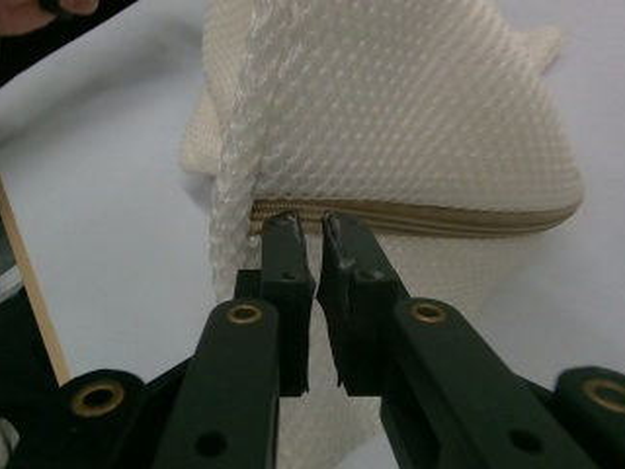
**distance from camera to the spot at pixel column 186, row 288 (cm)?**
About 24 centimeters

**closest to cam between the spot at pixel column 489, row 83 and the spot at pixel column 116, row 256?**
The spot at pixel column 489, row 83

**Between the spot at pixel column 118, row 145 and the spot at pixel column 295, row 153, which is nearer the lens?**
The spot at pixel column 295, row 153

